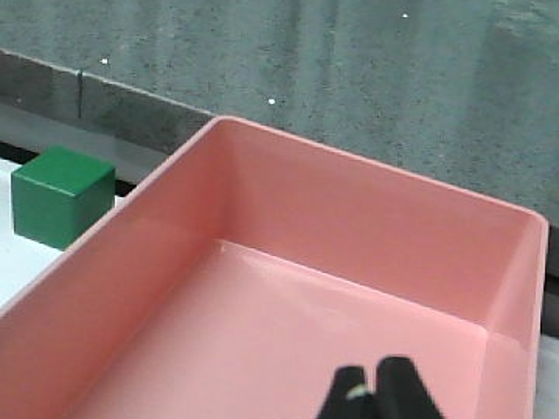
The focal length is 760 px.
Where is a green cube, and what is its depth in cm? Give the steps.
Position in the image: (64, 190)
Edges: (44, 242), (74, 152)
Span in the image = √((74 − 44)² + (242 − 152)²) = 95 px
Physical span ≈ 6.5 cm
Depth = focal length × physical span / span in the image = 760 × 6.5 / 95 = 52.0 cm
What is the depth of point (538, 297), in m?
0.44
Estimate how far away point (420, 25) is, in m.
0.81
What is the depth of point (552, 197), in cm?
54.7
